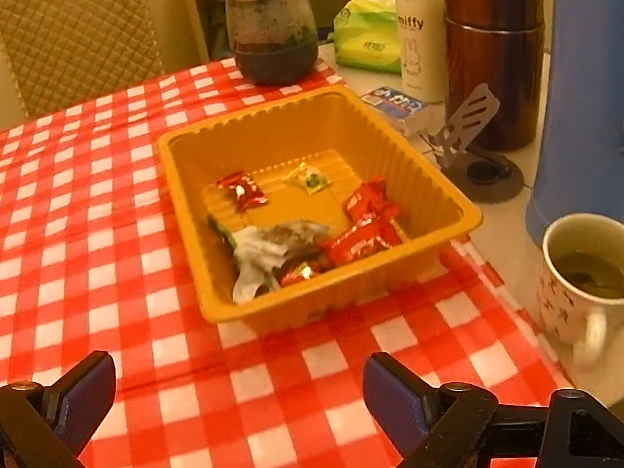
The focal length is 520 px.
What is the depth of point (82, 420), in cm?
10.3
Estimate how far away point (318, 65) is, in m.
0.753
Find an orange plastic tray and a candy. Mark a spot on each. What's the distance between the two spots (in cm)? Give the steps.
Orange plastic tray: at (331, 131), depth ≈ 56.0 cm
Candy: at (239, 184), depth ≈ 53.4 cm
Difference across the image ≈ 12.0 cm
Depth difference = 56.0 - 53.4 = 2.6 cm
Distance = √(difference across the image² + depth difference²) = √(12.0² + 2.6²) = 12.3 cm
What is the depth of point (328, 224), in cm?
47.8
